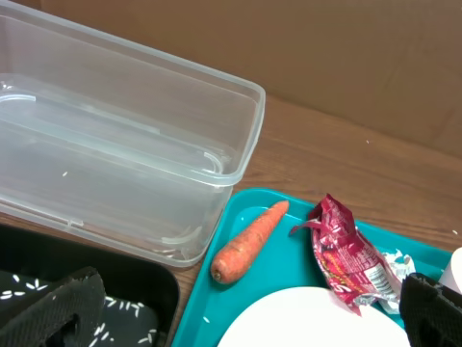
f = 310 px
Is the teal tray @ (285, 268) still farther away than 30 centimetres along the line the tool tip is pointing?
No

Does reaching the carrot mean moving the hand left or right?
Left!

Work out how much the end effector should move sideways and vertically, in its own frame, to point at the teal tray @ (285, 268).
Move the gripper 3.2 centimetres to the right and 13.8 centimetres down.

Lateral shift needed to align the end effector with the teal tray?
Maybe 3.2 centimetres to the right.

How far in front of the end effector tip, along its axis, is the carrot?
12.5 centimetres or so.

